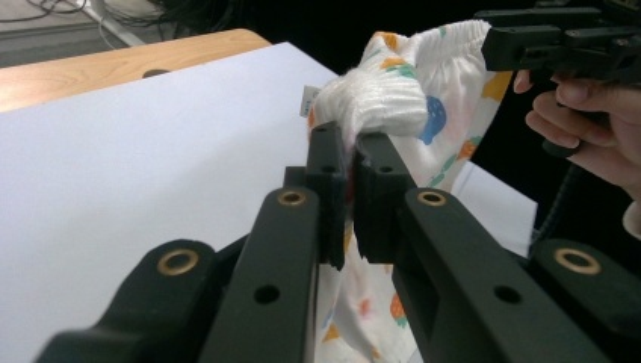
**How far away from the viewer does pixel (520, 159) sit? A rough figure will do.**
723mm.

**Report the point-to-point distance between the elastic waistband @ (378, 102) and pixel (520, 159). A rough figure will do.**
743mm.

**How far off is the elastic waistband @ (378, 102) from whoever took this picture? A rough figure will do.**
113mm.

**From this vantage point, how far off is pixel (368, 91)? A rough figure will do.**
117mm.

**Let me know the depth of pixel (532, 15). A rough figure will do.**
198mm.

**Next, the distance between pixel (82, 135) and pixel (159, 192). A rough figure will do.**
100mm.

**What is the depth value of pixel (399, 120)? A rough figure will do.**
118mm.

**Pixel (120, 183) — depth? A rough figure will do.**
291mm.

